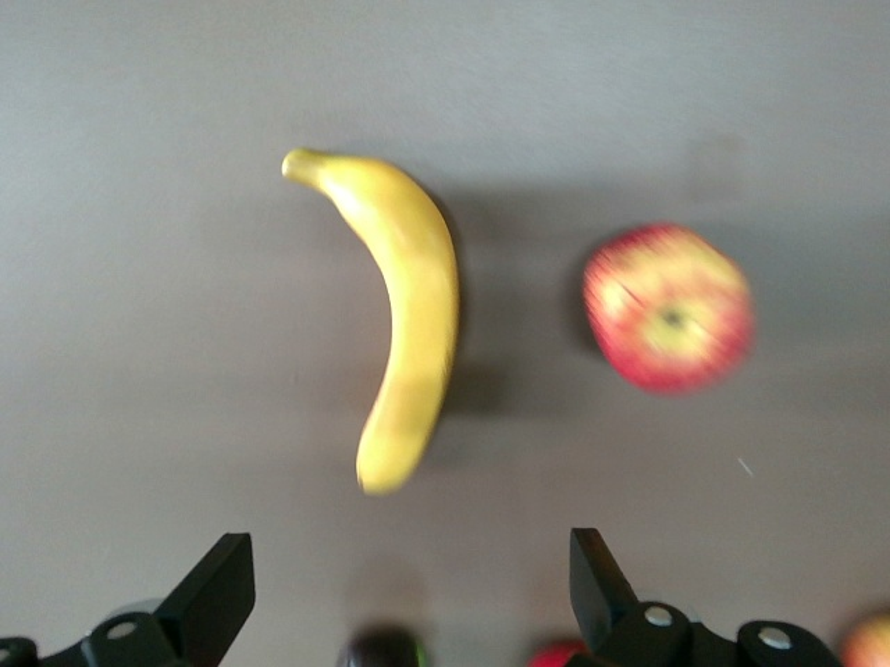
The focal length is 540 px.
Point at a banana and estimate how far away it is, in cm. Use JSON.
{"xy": [387, 209], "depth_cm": 24.9}
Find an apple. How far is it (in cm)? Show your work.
Location: (669, 305)
Edge pixels: (598, 343), (742, 271)
Apparent size = √((742 − 598)² + (343 − 271)²) = 161 px
Physical size ≈ 6.5 cm
Distance = focal length × physical size / apparent size = 540 × 6.5 / 161 = 21.8 cm
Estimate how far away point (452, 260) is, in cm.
26.4
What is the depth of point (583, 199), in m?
0.267
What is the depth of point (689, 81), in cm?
24.3
